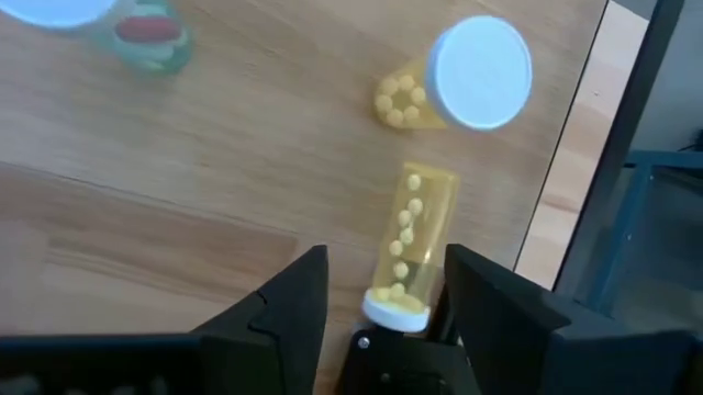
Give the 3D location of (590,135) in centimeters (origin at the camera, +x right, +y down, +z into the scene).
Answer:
(22.8, -6.2, 34.8)

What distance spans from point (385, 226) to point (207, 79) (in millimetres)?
89

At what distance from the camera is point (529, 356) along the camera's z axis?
6.4 centimetres

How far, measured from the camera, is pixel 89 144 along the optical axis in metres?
0.12

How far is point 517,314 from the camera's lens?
0.219 ft

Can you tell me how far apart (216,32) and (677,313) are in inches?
71.76

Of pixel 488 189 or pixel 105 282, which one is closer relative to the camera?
pixel 488 189

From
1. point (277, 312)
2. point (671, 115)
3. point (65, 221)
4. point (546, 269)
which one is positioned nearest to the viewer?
point (277, 312)

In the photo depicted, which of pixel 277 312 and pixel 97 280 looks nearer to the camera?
pixel 277 312

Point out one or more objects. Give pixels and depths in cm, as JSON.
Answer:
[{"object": "yellow bottle", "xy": [415, 237], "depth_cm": 14.6}]

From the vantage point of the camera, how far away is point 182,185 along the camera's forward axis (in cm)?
13.0

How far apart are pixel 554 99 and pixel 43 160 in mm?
202

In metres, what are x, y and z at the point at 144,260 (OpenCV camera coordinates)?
(-0.162, 0.047, 0.268)

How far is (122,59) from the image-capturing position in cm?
11.9

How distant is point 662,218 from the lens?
126.3 cm

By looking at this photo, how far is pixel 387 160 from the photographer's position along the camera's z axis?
14.7cm

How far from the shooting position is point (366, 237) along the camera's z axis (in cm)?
15.1

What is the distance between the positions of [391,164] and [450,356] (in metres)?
0.24
